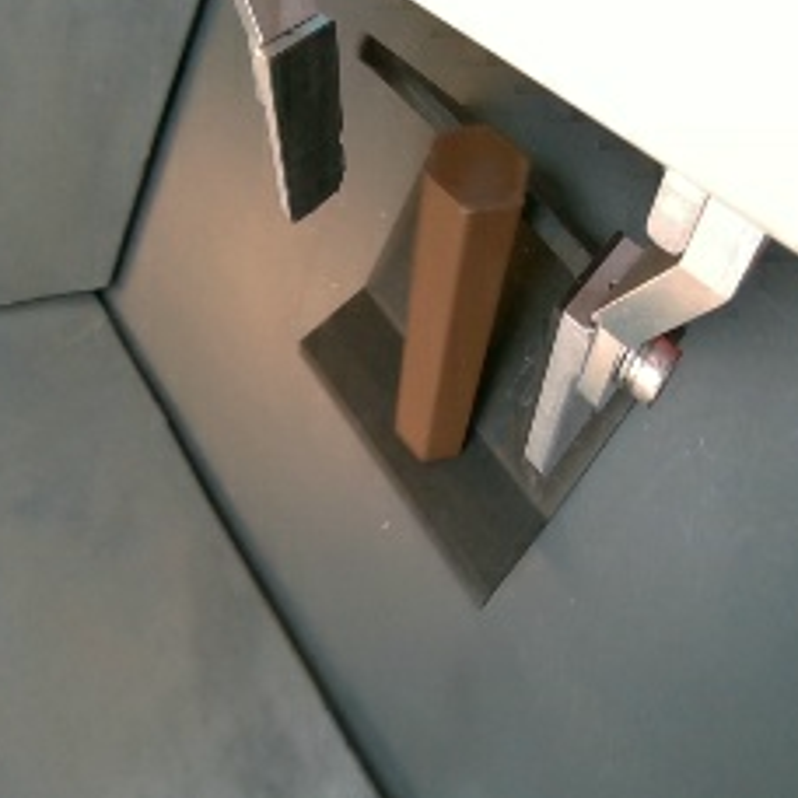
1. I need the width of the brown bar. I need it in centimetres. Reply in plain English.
The estimated width of the brown bar is 2.6 cm.
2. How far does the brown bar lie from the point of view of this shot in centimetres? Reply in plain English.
The camera sees the brown bar at a depth of 15.6 cm.
